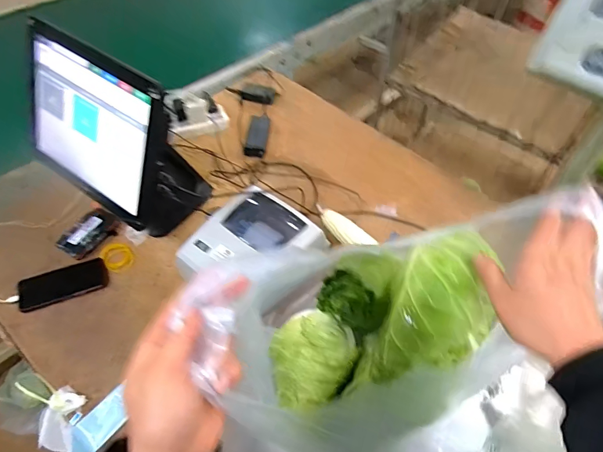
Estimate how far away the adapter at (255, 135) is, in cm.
108.6
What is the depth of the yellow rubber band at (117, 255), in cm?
87.5
